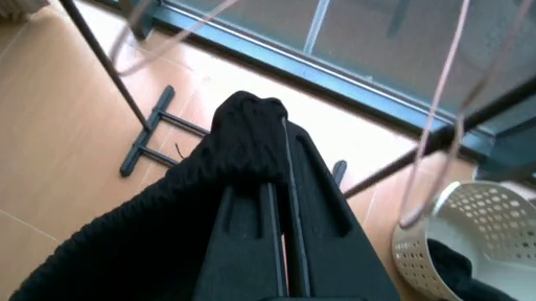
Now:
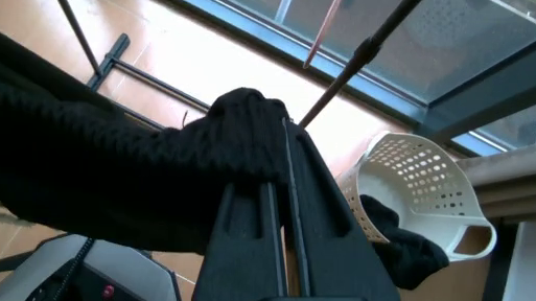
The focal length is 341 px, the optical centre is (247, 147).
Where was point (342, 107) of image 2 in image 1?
[397, 142]
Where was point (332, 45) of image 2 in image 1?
[383, 79]
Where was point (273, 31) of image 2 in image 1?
[314, 68]
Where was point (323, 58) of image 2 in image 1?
[373, 93]
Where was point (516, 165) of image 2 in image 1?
out of view
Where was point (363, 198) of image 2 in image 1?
[428, 242]
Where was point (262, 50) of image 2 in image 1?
[308, 89]
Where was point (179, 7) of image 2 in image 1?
[220, 53]
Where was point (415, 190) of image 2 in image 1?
[488, 234]
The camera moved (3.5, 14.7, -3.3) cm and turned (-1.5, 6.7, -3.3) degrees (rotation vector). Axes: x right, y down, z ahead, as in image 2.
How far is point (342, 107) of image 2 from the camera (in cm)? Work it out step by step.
In image 1: (397, 142)
Lens distortion: small
Corrected for the turn = (397, 142) rotated by (1.5, -6.7, 3.3) degrees = (352, 141)
Disparity in y = 141 - 107 = 34 px
Pixels from centre = 141 - 147 = -6 px
Depth = (focal length * move down - pixels from centre * move ahead) / disparity = (341 * 14.7 - (-6) * (-3.3)) / 34 = (5012.7 - 19.8) / 34 = 4992.9 / 34 = 146.8 cm
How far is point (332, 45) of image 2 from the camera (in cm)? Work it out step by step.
In image 1: (383, 79)
Lens distortion: small
Corrected for the turn = (383, 79) rotated by (1.5, -6.7, 3.3) degrees = (343, 79)
Disparity in y = 79 - 45 = 34 px
Pixels from centre = 79 - 147 = -68 px
Depth = (focal length * move down - pixels from centre * move ahead) / disparity = (341 * 14.7 - (-68) * (-3.3)) / 34 = (5012.7 - 224.4) / 34 = 4788.3 / 34 = 140.8 cm
